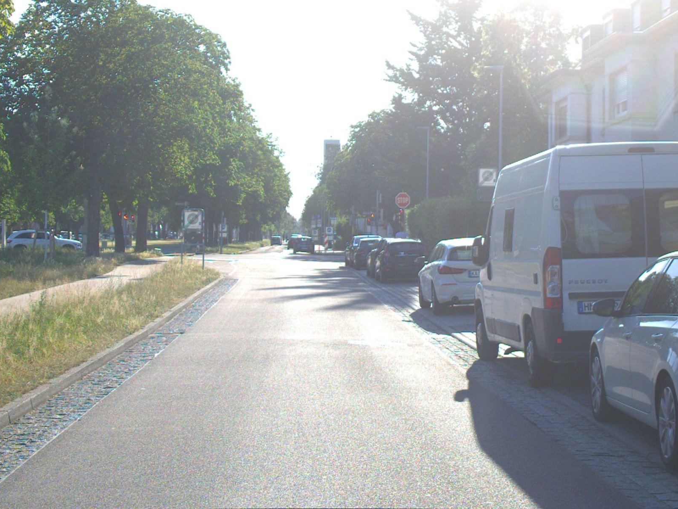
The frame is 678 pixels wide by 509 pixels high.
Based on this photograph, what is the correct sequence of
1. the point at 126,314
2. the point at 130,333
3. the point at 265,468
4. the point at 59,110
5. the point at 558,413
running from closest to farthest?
the point at 265,468, the point at 558,413, the point at 130,333, the point at 126,314, the point at 59,110

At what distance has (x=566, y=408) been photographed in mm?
13120

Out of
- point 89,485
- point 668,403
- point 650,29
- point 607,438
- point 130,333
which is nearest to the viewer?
point 89,485

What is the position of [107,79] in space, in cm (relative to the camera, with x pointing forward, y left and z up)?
(5698, 911, 682)

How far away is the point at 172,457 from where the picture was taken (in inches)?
379

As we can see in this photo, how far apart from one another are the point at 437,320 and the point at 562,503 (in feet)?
60.7

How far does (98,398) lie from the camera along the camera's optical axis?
13.3m

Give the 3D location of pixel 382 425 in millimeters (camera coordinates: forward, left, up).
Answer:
(11446, -339, -1337)

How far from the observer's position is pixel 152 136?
179ft

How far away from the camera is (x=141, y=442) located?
10.4m

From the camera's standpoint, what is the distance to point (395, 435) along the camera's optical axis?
10825mm

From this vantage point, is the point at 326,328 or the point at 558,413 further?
the point at 326,328

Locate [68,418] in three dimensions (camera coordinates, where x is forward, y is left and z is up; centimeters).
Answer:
(1176, 220, -132)

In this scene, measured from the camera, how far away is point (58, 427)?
11.3 m

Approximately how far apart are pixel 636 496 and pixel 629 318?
10.6 feet

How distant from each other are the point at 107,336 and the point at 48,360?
3942 millimetres

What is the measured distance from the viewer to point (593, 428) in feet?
38.7

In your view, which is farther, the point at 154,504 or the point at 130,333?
the point at 130,333

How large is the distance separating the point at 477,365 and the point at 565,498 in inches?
356

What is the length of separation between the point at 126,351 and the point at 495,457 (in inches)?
382

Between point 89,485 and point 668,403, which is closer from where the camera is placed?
point 89,485

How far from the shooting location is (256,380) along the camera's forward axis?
14.9 m

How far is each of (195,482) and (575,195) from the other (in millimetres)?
6746
